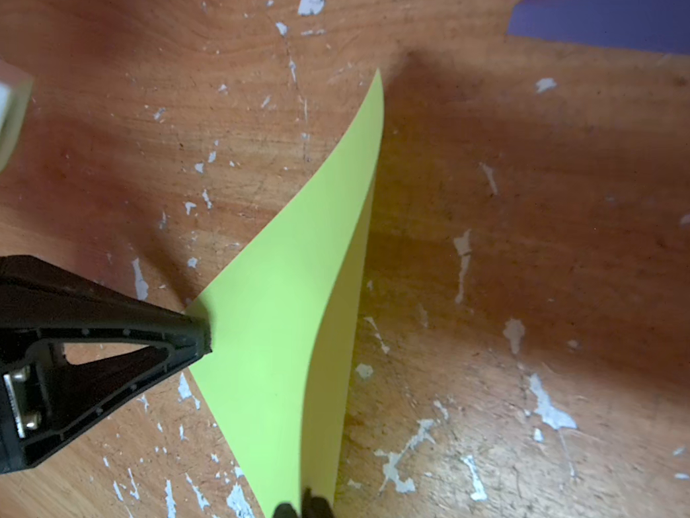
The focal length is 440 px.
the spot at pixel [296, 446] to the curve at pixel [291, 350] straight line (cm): 3.6
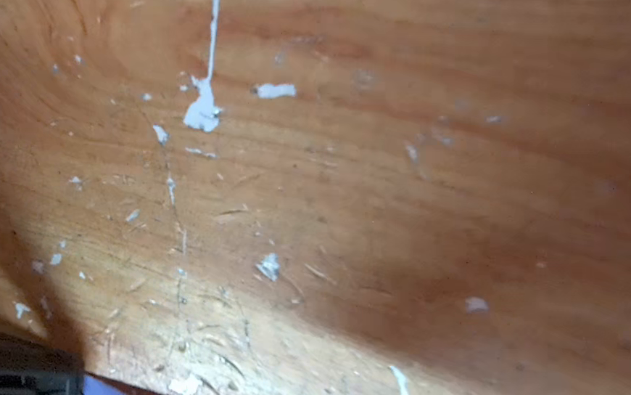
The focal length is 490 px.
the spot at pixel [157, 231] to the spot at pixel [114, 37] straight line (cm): 5.4
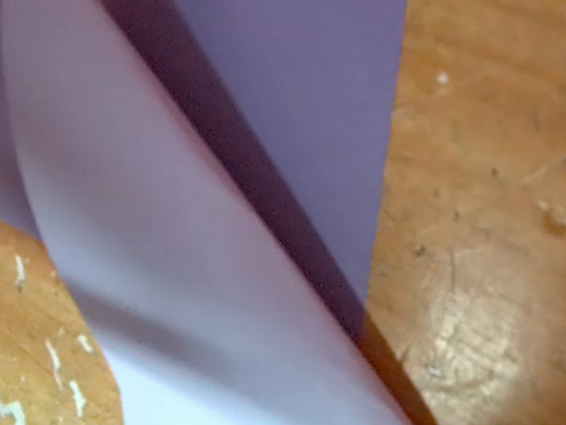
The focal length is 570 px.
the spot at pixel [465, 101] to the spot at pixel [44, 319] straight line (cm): 12.0
